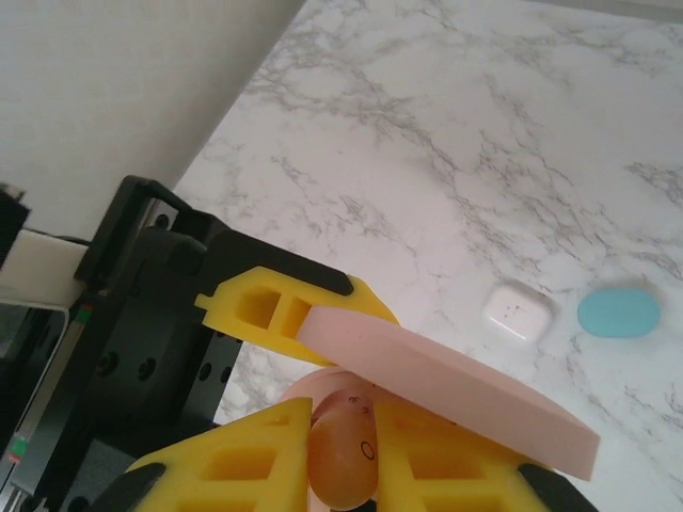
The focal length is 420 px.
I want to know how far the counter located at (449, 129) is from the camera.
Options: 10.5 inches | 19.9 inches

19.9 inches

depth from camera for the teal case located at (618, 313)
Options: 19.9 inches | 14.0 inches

14.0 inches

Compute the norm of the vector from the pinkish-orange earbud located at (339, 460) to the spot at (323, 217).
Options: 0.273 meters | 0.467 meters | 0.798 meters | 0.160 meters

0.467 meters

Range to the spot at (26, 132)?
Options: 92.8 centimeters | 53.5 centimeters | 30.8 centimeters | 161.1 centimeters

53.5 centimeters

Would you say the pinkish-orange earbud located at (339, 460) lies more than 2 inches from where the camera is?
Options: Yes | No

Yes

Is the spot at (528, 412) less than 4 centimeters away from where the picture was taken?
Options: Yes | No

No

